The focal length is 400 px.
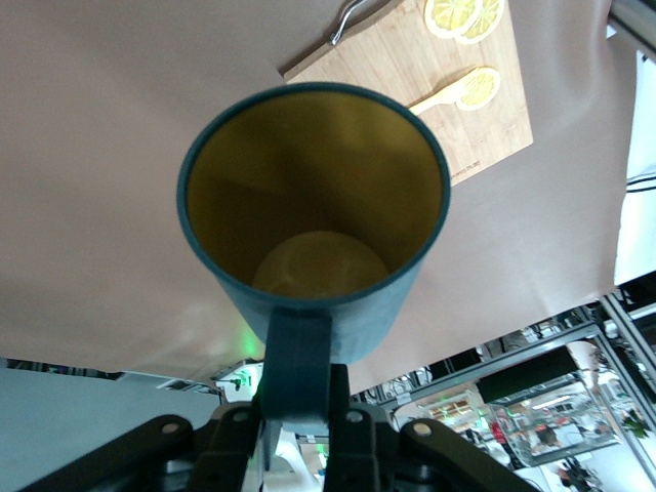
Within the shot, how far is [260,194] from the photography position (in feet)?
0.53

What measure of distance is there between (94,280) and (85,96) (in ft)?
1.17

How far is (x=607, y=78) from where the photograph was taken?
54.7cm

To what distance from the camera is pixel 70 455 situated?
54.40 inches

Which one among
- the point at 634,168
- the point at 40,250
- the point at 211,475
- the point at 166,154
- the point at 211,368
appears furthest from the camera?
the point at 211,368

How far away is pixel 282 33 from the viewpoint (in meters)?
0.40

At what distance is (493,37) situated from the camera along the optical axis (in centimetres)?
44.4

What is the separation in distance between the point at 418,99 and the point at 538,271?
777mm

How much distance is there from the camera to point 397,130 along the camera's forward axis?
132 millimetres

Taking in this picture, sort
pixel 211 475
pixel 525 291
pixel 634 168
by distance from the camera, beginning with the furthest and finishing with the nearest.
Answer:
pixel 525 291, pixel 634 168, pixel 211 475

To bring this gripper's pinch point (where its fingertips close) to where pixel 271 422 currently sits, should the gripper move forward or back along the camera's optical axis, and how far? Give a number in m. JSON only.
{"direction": "back", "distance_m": 0.040}

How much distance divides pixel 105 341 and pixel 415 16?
2.737ft

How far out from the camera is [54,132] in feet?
1.42

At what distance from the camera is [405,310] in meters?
1.08

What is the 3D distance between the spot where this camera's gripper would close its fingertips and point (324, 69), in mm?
369

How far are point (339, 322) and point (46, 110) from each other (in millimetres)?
456

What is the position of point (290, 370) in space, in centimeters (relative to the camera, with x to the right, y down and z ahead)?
(-1.1, 3.1, 10.4)

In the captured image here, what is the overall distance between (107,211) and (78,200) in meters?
0.04

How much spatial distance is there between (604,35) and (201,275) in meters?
0.69

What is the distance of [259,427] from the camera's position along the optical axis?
4.55 inches

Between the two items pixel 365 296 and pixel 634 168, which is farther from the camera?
pixel 634 168

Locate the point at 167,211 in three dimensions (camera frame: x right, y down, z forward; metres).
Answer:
(-0.236, -0.056, 0.572)

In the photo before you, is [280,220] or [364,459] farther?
[280,220]

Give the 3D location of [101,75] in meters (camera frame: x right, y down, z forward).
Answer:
(-0.230, -0.176, 0.396)

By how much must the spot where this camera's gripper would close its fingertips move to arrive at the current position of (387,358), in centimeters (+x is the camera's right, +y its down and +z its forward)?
(21.1, 31.9, 123.8)

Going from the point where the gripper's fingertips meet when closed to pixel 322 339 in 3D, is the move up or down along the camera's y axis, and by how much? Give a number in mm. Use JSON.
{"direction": "up", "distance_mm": 39}
